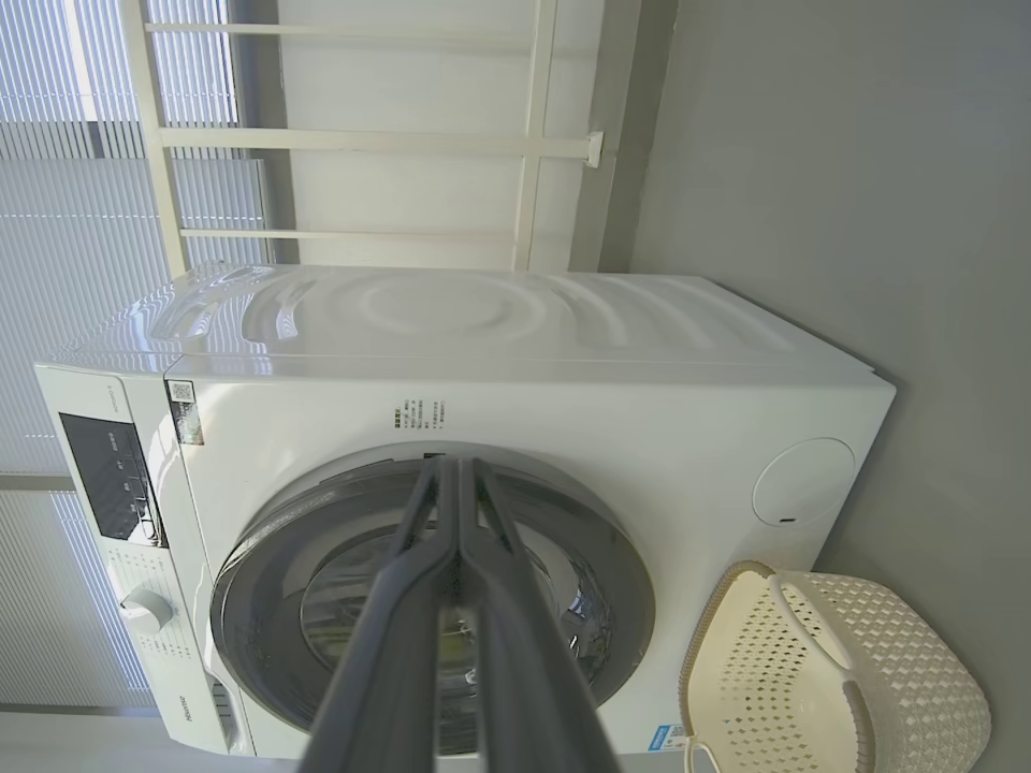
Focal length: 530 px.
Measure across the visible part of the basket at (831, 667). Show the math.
Real size ≈ 26.8 cm
Edge pixels: (683, 667), (962, 667)
Apparent size = 962 - 683 = 279 px
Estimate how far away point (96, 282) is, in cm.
117.7
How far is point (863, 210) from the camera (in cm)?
51.2
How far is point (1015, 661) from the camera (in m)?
0.36
